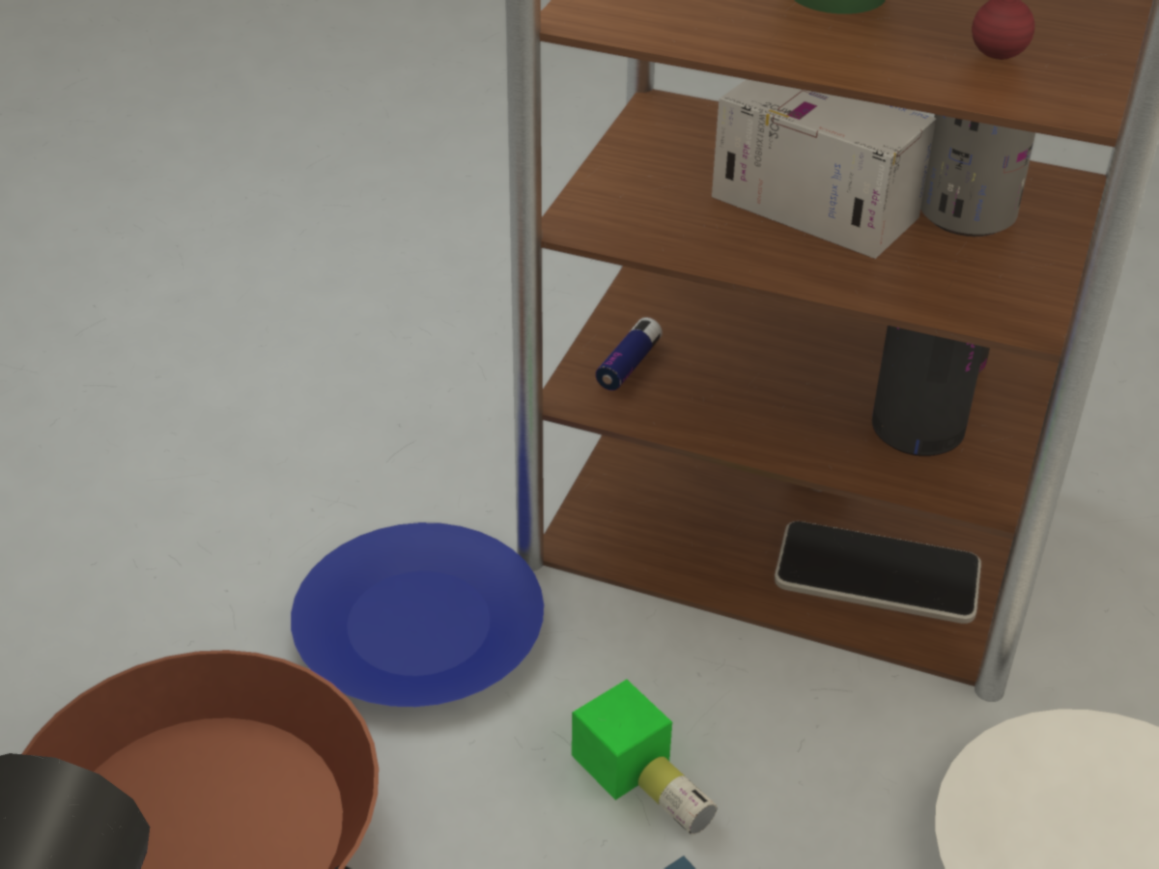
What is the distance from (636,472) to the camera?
1.310 metres

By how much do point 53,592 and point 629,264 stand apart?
52.5cm

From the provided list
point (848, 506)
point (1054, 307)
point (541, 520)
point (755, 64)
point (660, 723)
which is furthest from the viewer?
point (848, 506)

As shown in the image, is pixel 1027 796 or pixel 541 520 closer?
pixel 1027 796

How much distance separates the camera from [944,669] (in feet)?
3.764

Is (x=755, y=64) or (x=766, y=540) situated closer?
(x=755, y=64)

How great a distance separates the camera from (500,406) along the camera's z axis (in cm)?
138.3

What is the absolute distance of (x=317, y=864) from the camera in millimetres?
1016

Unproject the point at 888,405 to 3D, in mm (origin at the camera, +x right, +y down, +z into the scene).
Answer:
(214, -20, 1089)

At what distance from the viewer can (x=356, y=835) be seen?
3.254 feet

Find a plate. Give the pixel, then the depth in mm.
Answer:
(417, 614), 1186 mm

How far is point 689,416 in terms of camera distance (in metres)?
1.134

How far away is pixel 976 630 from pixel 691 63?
0.503m

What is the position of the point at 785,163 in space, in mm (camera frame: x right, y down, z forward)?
(135, -177, 1029)

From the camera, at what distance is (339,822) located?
1.041 metres

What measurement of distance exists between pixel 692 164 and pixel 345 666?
438 millimetres

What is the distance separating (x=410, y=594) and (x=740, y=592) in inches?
9.92

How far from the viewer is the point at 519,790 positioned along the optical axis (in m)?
1.067

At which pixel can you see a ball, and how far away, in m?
(1003, 28), 0.898 m
